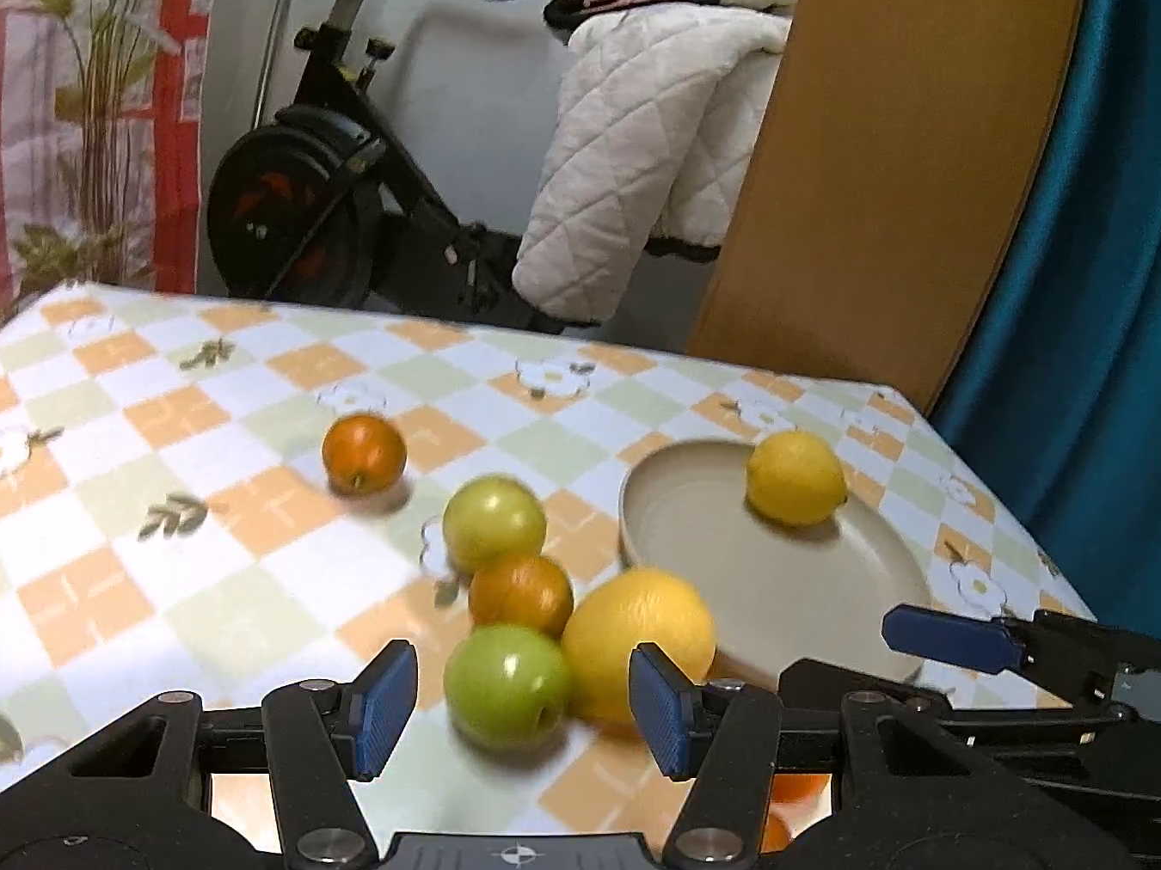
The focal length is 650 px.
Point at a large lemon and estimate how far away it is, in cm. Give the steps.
Location: (647, 603)
Edge pixels: (573, 685), (702, 599)
Size in the image = √((702 - 573)² + (685 - 599)²) = 155 px
Actual size ≈ 5.9 cm
Depth = focal length · actual size / size in the image = 650 · 5.9 / 155 = 24.7 cm
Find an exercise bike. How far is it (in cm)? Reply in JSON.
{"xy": [322, 211], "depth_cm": 110.7}
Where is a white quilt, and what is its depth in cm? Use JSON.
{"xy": [666, 87], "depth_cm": 67.5}
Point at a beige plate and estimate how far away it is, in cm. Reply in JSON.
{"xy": [785, 596], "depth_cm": 32.8}
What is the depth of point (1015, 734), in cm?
11.0
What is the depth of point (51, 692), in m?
0.200
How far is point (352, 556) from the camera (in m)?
0.297
